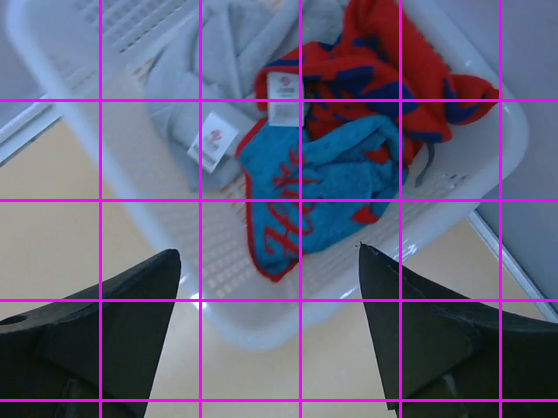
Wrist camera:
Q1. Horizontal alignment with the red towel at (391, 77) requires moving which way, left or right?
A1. right

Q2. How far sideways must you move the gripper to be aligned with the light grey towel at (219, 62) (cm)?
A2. left: 5.0

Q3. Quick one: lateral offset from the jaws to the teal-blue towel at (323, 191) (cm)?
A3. right: 4.4

